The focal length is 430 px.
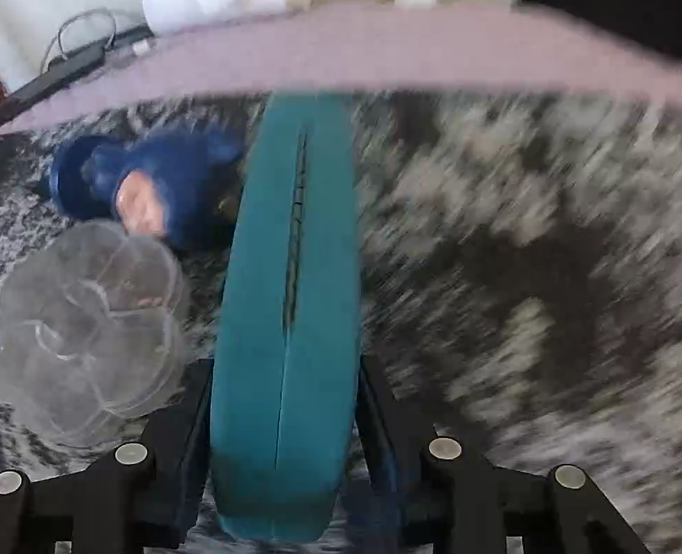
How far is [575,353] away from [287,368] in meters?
0.117

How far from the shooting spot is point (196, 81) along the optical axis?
0.915 feet

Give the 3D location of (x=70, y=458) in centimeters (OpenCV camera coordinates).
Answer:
(-10.4, 7.4, 13.4)

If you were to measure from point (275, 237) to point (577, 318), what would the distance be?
12.4 centimetres

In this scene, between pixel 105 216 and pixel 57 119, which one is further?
pixel 57 119

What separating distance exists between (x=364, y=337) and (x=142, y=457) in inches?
3.98

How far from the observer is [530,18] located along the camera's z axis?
1.000 feet

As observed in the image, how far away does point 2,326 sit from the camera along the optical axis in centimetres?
16.9

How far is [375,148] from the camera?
0.705 feet

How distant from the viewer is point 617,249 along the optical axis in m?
0.168

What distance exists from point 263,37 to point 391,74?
0.423 feet

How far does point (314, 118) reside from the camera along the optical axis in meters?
0.139

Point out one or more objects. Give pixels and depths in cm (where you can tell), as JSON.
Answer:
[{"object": "clear plastic lid", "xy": [86, 333]}, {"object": "long teal case", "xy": [289, 269], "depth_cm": 10.3}]

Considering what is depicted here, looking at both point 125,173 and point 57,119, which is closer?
point 125,173

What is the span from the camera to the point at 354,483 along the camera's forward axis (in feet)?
0.429

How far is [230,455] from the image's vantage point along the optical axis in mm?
85

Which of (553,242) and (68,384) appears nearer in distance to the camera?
(68,384)

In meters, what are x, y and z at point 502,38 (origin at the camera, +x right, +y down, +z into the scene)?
(0.133, -0.183, 0.282)
